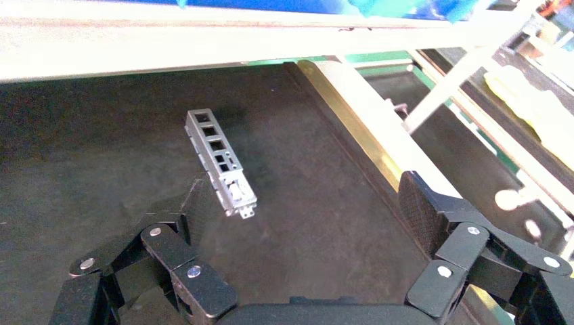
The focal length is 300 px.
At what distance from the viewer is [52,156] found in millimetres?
268

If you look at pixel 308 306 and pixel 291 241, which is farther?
pixel 291 241

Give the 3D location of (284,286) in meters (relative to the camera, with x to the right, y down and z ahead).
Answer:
(-0.003, 0.118, 0.288)

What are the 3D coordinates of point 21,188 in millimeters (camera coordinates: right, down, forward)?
(-223, 19, 245)

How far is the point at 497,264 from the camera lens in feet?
0.32

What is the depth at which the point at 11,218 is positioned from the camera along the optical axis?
0.760ft

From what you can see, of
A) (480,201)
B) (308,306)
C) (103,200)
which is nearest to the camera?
(308,306)

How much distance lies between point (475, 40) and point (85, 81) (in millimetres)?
539

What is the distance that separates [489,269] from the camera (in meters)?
0.10

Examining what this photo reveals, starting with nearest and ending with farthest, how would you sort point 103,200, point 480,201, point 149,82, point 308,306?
1. point 308,306
2. point 103,200
3. point 149,82
4. point 480,201

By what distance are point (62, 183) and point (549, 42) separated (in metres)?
1.63

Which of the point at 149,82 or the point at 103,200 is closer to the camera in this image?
the point at 103,200

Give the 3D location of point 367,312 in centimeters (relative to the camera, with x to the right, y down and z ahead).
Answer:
(1.9, 3.5, 7.0)

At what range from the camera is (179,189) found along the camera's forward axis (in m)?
0.30

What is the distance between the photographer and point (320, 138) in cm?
41.9

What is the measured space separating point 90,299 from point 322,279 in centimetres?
26.0

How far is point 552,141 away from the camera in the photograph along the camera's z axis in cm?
74.4

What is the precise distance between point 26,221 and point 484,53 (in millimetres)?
688

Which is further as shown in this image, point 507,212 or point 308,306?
point 507,212

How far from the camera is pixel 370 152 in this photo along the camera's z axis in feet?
1.42

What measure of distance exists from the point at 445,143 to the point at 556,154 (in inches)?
21.35

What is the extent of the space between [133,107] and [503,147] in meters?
0.88

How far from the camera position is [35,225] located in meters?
0.23
